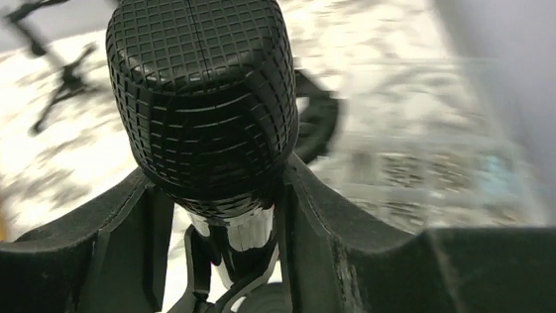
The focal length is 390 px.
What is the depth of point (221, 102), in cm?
8.3
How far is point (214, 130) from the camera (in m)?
0.087
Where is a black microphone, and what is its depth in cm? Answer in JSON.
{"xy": [200, 52], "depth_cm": 8.2}
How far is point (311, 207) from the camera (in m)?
0.088
